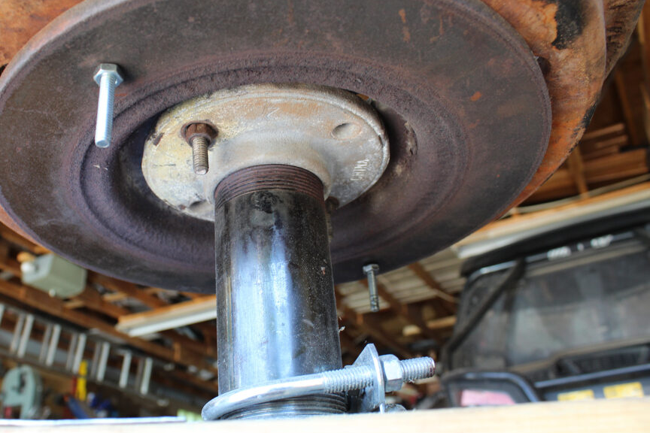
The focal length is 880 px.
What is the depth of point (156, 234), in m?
0.585
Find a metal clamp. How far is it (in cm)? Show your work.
Location: (331, 381)
Edges: (204, 406), (435, 367)
Size in pixels = √((435 - 204)² + (406 - 367)²) = 234 px
True size ≈ 11.9 cm
Distance = focal length · true size / size in pixels = 880 · 11.9 / 234 = 44.8 cm
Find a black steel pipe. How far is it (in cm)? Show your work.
Location: (274, 286)
Edges: (265, 165), (284, 415)
Size in pixels = √((284 - 265)² + (415 - 165)²) = 251 px
True size ≈ 14.0 cm
Distance = focal length · true size / size in pixels = 880 · 14.0 / 251 = 49.1 cm
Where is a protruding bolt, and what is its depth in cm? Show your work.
Location: (105, 102)
Edges: (102, 146), (108, 65)
Size in pixels = √((108 - 102)² + (146 - 65)²) = 81 px
True size ≈ 3.9 cm
Distance = focal length · true size / size in pixels = 880 · 3.9 / 81 = 42.4 cm
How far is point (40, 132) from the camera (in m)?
0.452
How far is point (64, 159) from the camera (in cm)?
47.9
